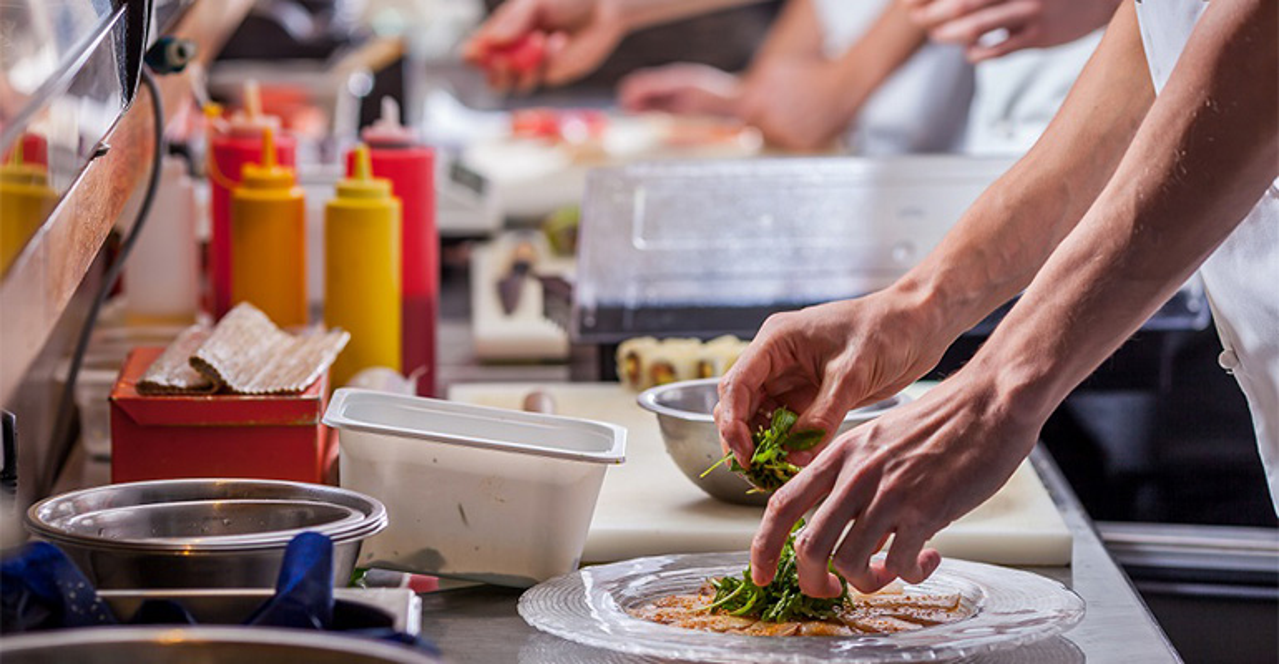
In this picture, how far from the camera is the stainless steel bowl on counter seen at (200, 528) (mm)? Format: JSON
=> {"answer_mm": 1448}
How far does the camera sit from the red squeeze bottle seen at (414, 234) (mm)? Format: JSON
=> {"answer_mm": 2093}
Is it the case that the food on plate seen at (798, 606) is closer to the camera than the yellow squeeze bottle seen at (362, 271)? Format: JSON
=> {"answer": true}
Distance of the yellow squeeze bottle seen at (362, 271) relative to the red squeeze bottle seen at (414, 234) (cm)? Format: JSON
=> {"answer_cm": 15.3}
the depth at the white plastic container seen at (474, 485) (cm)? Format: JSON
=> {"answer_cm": 154.1}
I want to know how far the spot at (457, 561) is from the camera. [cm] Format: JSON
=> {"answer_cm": 156.4}
